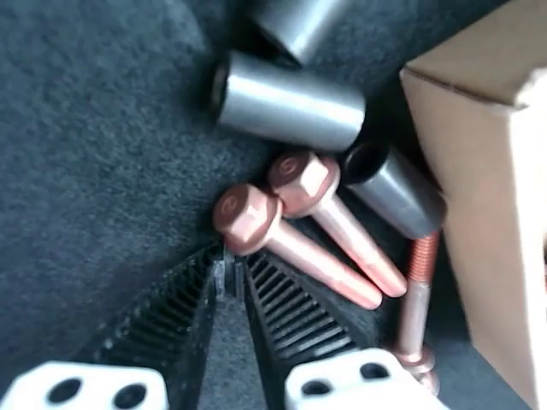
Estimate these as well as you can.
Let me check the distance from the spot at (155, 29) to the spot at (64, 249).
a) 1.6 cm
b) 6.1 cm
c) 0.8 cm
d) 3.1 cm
b)

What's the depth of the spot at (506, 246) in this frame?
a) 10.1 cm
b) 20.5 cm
a)

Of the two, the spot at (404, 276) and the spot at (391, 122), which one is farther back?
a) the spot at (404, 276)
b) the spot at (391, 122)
a)

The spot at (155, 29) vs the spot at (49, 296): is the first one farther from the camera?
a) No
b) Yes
a)

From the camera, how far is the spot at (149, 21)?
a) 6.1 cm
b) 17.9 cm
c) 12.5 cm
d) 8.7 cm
d)

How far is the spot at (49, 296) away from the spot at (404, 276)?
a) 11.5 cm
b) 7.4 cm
a)

